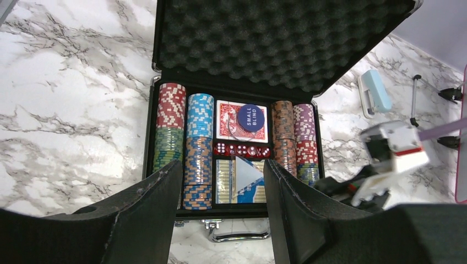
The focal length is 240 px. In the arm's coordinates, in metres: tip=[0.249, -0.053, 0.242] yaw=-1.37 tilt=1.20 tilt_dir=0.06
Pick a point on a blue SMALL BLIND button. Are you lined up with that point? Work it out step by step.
Blue SMALL BLIND button: at (251, 116)
Where the gripper would land, going straight down: (176, 191)
Offset right in the image ≈ 0.110 m
Offset up in the image ≈ 0.119 m
Image right, in the arm's axes = (cos(yaw), sin(yaw)) = (cos(-1.37), sin(-1.37)) = (0.199, -0.980)
Image up, in the arm's axes = (-sin(yaw), cos(yaw)) = (0.980, 0.199)
Move = offset right · image right + offset up · image up = 0.110 · (0.199, -0.980) + 0.119 · (0.980, 0.199) = (0.139, -0.084) m
Goal = tip + move = (0.249, -0.053) + (0.139, -0.084) = (0.388, -0.137) m
Length of the move = √(0.139² + (-0.084)²) = 0.162 m
Lined up (within 0.02 m)? 0.162 ≥ 0.02, so no
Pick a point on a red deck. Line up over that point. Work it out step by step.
Red deck: at (228, 121)
Where the gripper would land, going straight down: (176, 191)
Offset right in the image ≈ 0.073 m
Offset up in the image ≈ 0.109 m
Image right, in the arm's axes = (cos(yaw), sin(yaw)) = (cos(-1.37), sin(-1.37)) = (0.199, -0.980)
Image up, in the arm's axes = (-sin(yaw), cos(yaw)) = (0.980, 0.199)
Move = offset right · image right + offset up · image up = 0.073 · (0.199, -0.980) + 0.109 · (0.980, 0.199) = (0.121, -0.050) m
Goal = tip + move = (0.249, -0.053) + (0.121, -0.050) = (0.370, -0.103) m
Length of the move = √(0.121² + (-0.050)²) = 0.131 m
Lined up before the move (within 0.02 m)? 0.131 ≥ 0.02, so no
